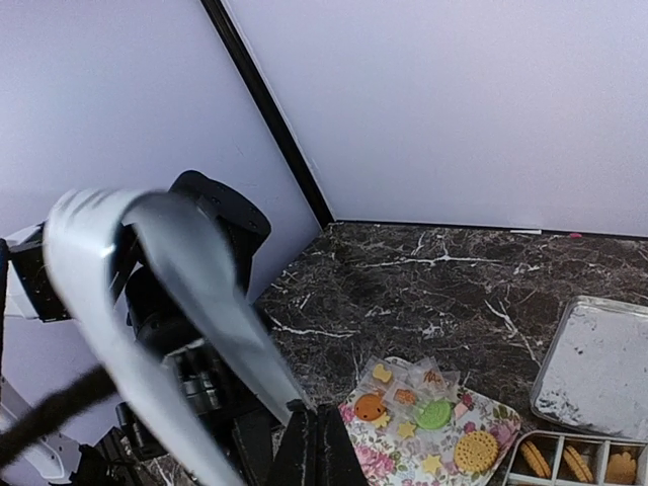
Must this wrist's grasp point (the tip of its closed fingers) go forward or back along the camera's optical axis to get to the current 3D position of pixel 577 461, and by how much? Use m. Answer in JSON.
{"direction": "forward", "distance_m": 0.106}

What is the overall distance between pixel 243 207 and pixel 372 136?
51.1 cm

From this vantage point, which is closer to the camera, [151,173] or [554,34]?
[554,34]

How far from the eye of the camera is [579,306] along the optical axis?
1.209 ft

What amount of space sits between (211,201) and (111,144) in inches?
20.01

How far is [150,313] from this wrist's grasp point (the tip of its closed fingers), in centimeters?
14.8

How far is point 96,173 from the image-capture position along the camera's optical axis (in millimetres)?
542

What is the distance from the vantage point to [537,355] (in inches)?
13.91

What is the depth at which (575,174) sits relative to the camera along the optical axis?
1.425 feet

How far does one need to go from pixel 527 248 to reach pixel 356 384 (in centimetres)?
35.1

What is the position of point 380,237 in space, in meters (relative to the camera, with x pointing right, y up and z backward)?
(0.139, 0.013, -0.726)

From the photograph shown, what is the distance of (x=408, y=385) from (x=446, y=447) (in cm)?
9.3

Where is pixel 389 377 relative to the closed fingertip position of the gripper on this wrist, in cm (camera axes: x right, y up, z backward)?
(9.6, -11.9, -32.2)

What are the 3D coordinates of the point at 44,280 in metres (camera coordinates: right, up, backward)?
(-0.175, -0.024, -0.177)

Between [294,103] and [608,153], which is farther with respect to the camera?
[294,103]

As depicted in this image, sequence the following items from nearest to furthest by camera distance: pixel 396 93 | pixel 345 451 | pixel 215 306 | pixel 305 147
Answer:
pixel 345 451
pixel 215 306
pixel 396 93
pixel 305 147

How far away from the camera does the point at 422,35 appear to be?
46.3 cm

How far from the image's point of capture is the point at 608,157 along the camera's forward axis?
0.380 m

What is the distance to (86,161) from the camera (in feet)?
1.721

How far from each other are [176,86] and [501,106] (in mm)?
611

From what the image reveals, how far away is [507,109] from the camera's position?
0.454 meters

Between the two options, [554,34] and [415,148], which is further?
[415,148]

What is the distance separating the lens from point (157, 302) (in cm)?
20.8

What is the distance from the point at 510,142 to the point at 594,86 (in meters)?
0.172

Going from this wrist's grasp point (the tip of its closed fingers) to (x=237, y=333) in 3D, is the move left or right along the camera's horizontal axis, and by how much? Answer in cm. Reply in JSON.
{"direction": "left", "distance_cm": 2.5}

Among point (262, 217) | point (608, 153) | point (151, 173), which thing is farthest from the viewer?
point (151, 173)

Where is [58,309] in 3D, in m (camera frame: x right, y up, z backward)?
(-0.173, -0.044, -0.187)
